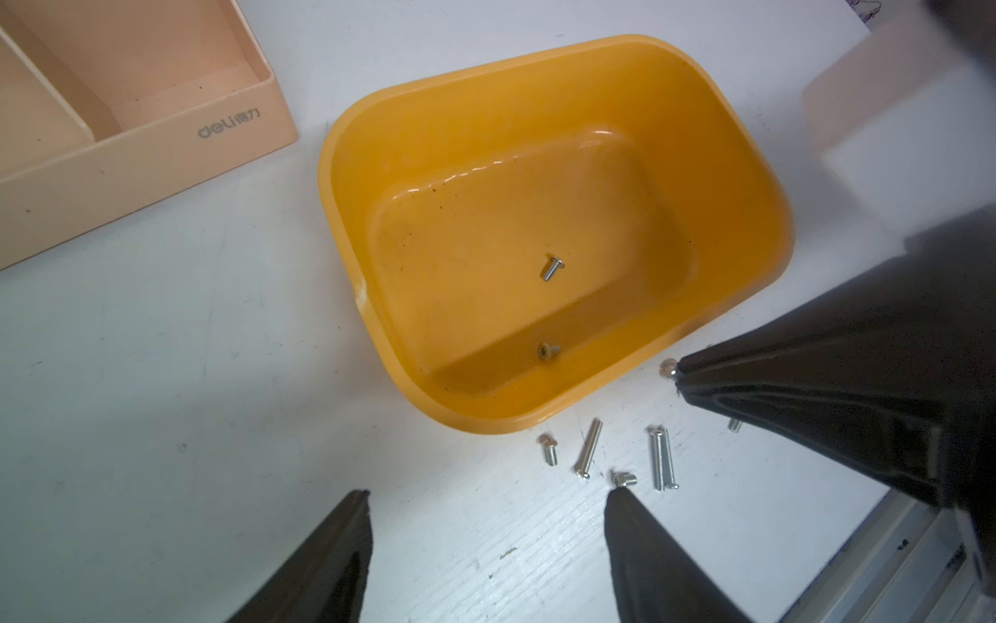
In the gripper's own coordinates, how far up or down is the storage box at (143, 102) from its approach axis?
Answer: Looks like 3.8 inches up.
Is the storage box at (143, 102) beyond where the jaws end up after a 5 inches advance along their pointing direction? Answer yes or no.
Answer: Yes.
How far must the arm move sideways so the gripper is aligned with the storage box at (143, 102)?
Answer: From here, 8.0 inches left.
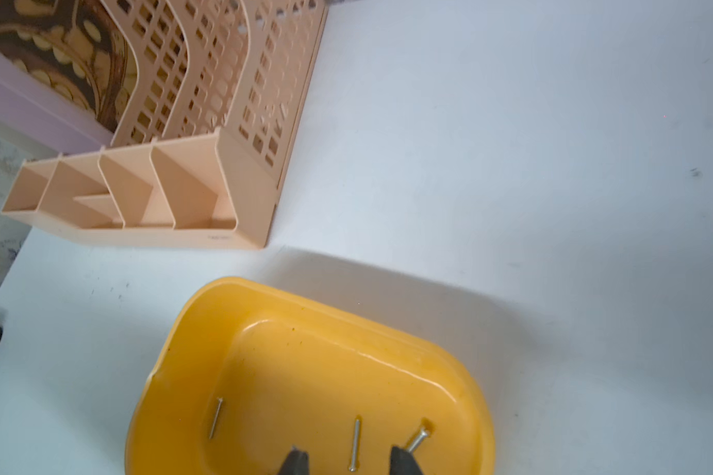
In the gripper's own coordinates, how far up or down is the peach slatted file organizer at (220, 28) from its approach axis?
Answer: Looks like 5.7 inches up.
Is the peach slatted file organizer beyond where the jaws end up after a 40 inches advance along their pointing direction? Answer yes or no.
Answer: No.
How far must the arm move sideways so the gripper is aligned with the peach slatted file organizer?
Answer: From here, 5.5 inches left.
